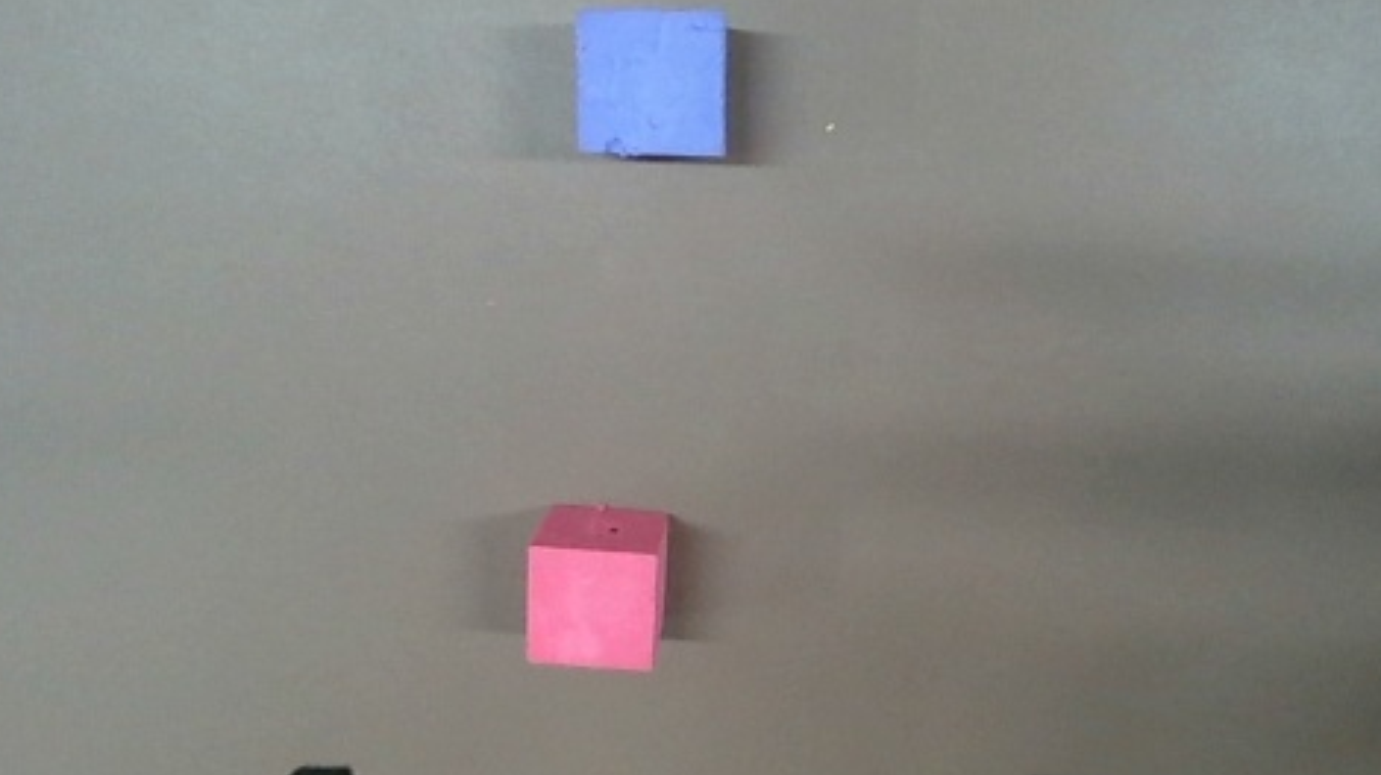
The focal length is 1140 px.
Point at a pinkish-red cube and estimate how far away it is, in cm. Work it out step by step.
Pixel: (597, 594)
Edges: (590, 666), (600, 508)
Size in pixels = sqrt((600 - 590)^2 + (666 - 508)^2) = 158 px
Real size: about 7.8 cm
Depth = focal length * real size / size in pixels = 1140 * 7.8 / 158 = 56.3 cm
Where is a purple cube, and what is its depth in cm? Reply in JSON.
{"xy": [653, 80], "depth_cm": 47.9}
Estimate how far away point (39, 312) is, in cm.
55.5
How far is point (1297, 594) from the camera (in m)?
0.592
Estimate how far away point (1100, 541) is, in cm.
58.5
